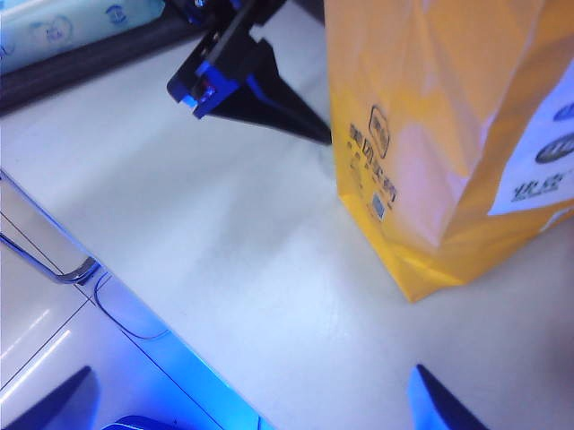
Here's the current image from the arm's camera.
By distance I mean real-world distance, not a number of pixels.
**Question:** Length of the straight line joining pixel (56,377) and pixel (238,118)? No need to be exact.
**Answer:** 108 cm

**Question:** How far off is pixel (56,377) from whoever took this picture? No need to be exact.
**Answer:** 104 cm

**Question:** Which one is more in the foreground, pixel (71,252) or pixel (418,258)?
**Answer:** pixel (418,258)

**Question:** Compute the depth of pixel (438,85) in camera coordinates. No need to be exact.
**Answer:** 13 cm

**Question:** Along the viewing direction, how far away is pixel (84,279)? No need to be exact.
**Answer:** 115 cm

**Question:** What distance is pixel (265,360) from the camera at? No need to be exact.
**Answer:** 25 cm

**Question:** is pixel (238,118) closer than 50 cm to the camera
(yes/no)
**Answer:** yes

